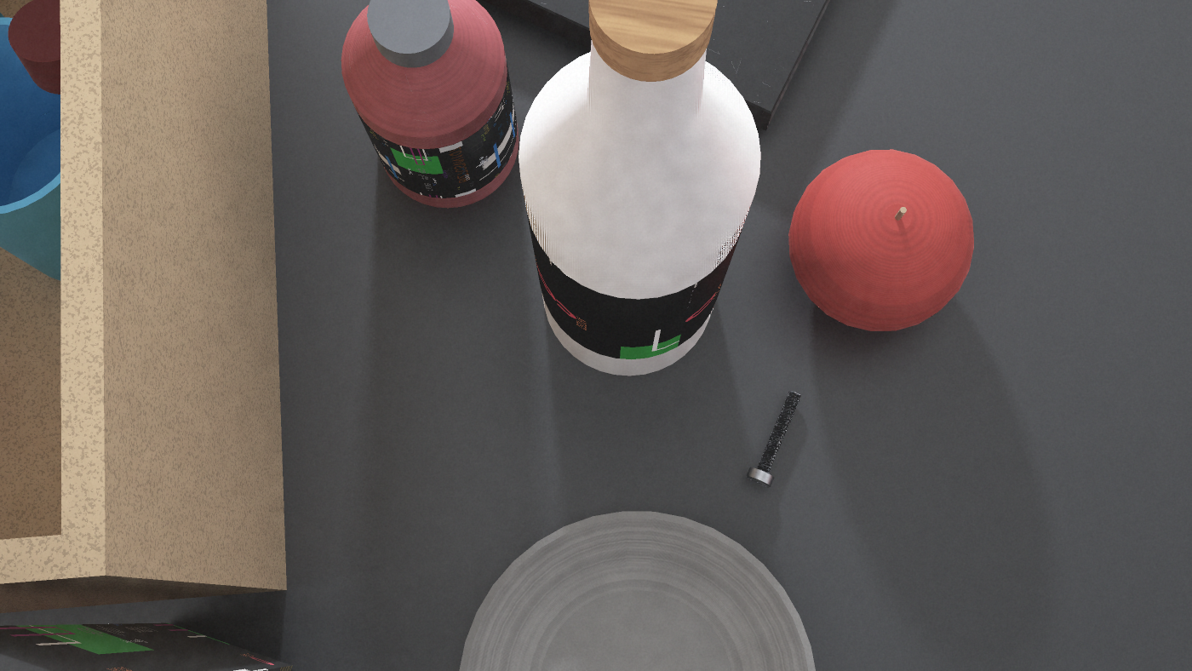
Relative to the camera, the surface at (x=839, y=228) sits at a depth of 55.3 cm.
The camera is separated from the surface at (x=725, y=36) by 61.5 cm.
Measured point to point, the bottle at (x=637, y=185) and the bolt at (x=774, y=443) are 22.9 cm apart.
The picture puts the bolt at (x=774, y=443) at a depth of 59.3 cm.
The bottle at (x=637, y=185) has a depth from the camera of 39.2 cm.
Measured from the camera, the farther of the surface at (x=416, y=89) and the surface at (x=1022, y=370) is the surface at (x=1022, y=370).
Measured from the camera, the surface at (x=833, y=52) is 63.7 cm away.
